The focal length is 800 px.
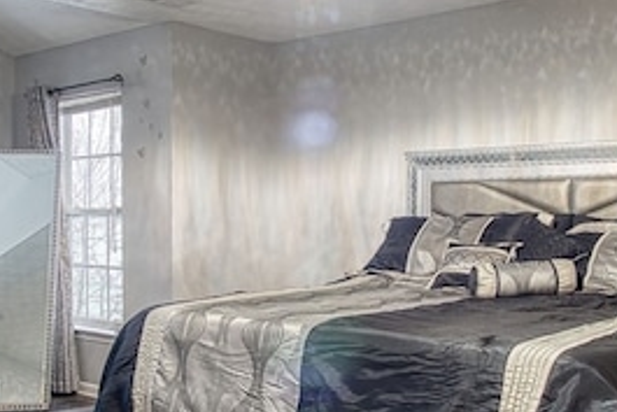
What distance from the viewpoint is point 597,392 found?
1.95m

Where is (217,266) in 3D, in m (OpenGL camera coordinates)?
(-0.58, -0.40, -5.15)

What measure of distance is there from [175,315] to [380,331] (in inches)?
35.5

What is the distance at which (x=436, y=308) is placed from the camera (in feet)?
9.91

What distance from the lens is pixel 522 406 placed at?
6.78ft

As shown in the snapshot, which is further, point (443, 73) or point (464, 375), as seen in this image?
point (443, 73)

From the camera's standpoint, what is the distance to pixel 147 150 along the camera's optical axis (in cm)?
508

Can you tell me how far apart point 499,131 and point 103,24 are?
101 inches

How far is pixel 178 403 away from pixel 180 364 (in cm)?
14

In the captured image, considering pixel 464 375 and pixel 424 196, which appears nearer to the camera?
pixel 464 375

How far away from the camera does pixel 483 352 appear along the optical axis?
2.21 metres

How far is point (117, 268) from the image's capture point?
544cm

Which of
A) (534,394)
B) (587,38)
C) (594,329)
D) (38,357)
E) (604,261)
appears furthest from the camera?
(38,357)

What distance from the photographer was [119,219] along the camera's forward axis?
5.43 m

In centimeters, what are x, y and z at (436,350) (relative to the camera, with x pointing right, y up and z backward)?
(37, -42, -230)

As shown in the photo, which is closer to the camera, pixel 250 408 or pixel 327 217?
pixel 250 408

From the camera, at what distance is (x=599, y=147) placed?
162 inches

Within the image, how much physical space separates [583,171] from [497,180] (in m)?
0.49

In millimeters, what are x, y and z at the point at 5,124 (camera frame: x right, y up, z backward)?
(-2272, 604, -6076)

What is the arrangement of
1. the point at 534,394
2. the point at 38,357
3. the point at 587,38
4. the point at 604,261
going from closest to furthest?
1. the point at 534,394
2. the point at 604,261
3. the point at 587,38
4. the point at 38,357

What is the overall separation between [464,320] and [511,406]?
2.17ft

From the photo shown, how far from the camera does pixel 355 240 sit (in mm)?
5130

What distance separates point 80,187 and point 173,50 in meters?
1.36
